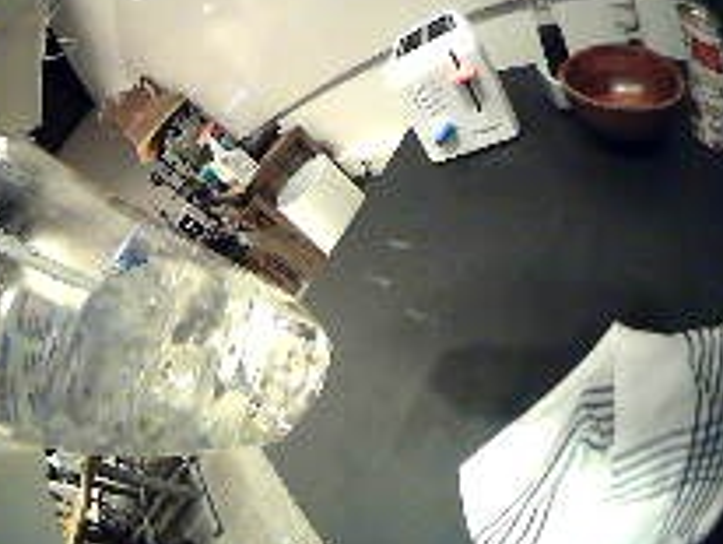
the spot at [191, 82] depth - 114.5cm
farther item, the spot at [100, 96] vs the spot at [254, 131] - The spot at [100, 96]
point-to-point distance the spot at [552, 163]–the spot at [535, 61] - 37.2cm
